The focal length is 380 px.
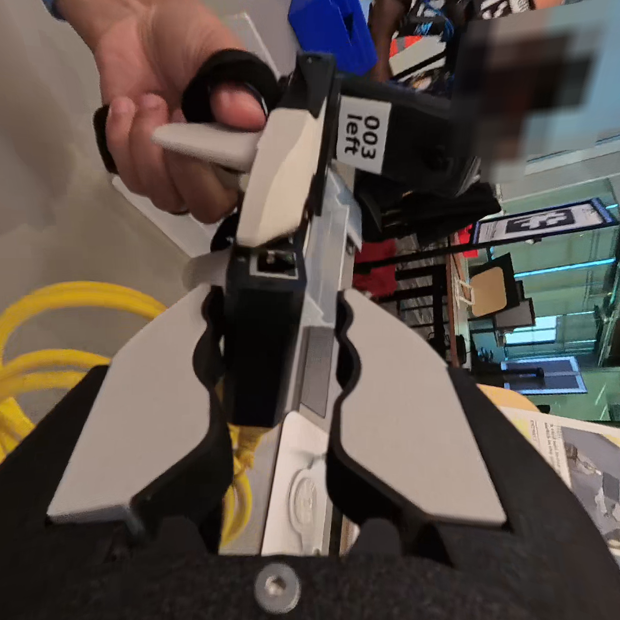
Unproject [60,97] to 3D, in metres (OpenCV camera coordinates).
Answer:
(-0.204, -0.173, 0.302)

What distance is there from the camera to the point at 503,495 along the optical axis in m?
0.066

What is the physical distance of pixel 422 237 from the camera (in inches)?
64.00

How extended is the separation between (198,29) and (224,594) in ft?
0.713

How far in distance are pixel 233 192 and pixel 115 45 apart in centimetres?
9.9

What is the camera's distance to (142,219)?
0.360 m

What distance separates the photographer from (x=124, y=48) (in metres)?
0.194

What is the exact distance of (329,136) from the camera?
0.186 m

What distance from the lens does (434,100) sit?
0.210 m

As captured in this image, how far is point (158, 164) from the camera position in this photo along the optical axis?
18.2 cm

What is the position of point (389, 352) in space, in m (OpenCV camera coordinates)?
(0.019, 0.011, 0.098)

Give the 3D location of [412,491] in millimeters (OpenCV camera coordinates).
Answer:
(17, 31, 65)

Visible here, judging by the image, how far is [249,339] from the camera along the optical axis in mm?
107

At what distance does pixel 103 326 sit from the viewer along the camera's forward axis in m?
0.307
